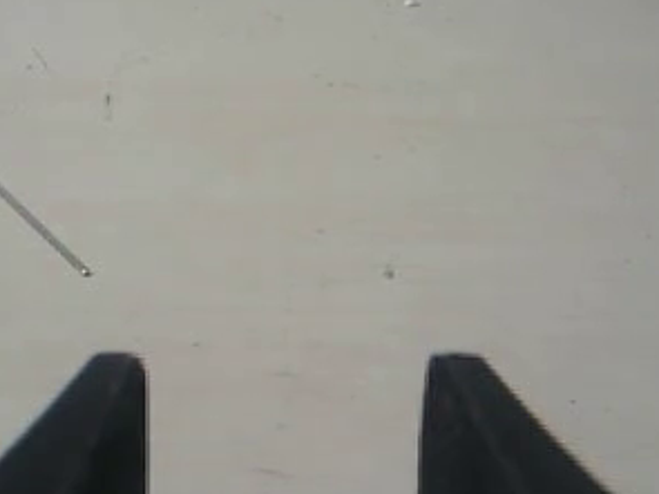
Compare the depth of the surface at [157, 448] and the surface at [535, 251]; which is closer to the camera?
The surface at [157, 448].

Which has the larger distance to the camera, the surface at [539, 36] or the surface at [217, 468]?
The surface at [539, 36].

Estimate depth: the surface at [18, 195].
Around 45.9 cm.

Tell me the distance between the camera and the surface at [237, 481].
Around 34.6 cm.

